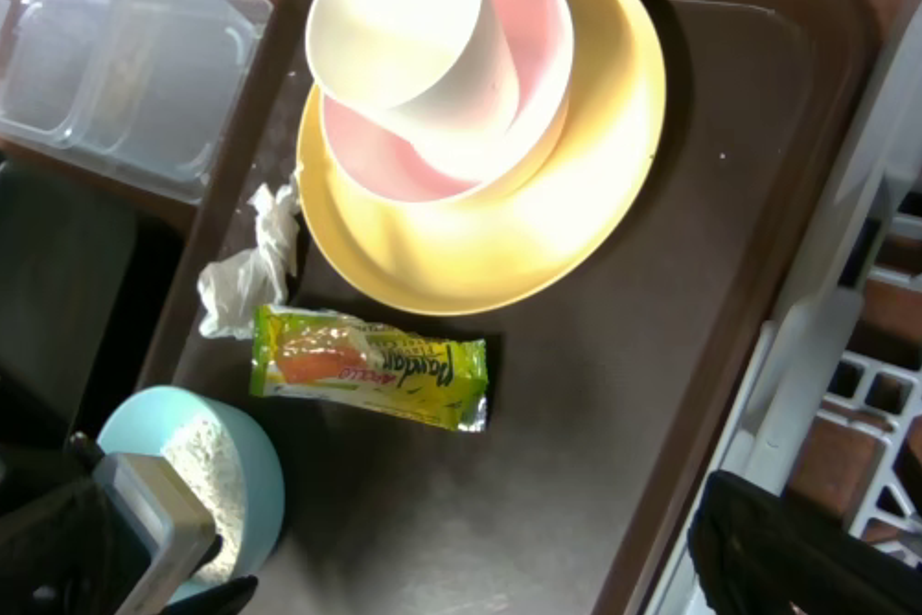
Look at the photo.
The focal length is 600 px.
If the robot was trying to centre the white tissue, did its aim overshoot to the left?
no
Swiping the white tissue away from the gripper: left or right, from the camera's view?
left
